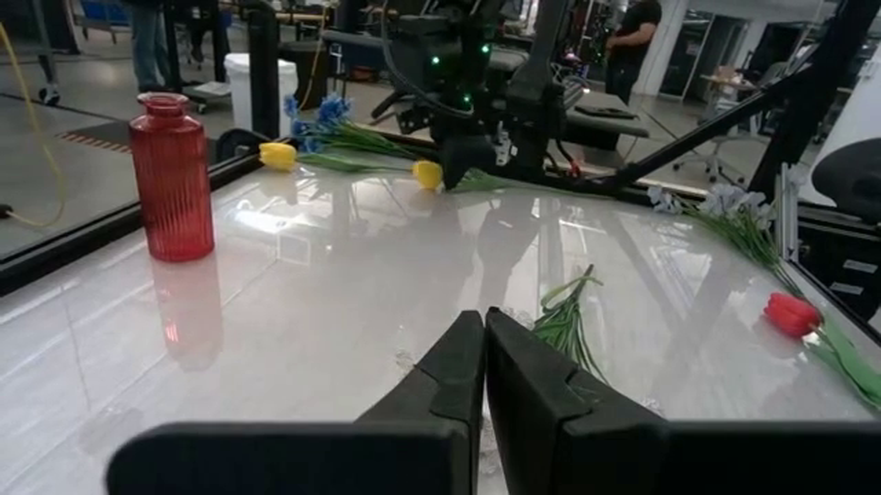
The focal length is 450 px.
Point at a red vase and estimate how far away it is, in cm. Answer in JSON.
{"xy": [167, 132], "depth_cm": 34.0}
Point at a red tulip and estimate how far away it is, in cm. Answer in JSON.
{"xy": [790, 314], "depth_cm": 42.3}
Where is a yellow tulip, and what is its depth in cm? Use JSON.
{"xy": [277, 151], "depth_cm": 59.5}
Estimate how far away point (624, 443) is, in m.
0.04
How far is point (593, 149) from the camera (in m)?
1.05
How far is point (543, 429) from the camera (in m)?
0.06
